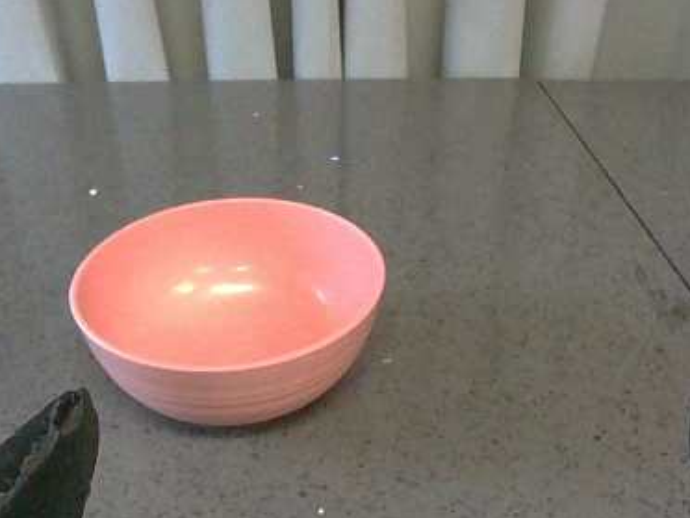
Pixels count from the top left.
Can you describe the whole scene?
An empty pink bowl sits on a shiny, speckled grey surface with a dark seam running across its right side. Pale, pleated curtain-like material hangs along the back. The dark tip of what looks like a gripper finger pokes in at the lower left.

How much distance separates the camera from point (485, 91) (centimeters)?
67.0

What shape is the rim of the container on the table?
Round, like a circle

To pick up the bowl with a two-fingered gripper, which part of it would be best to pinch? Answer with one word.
Rim

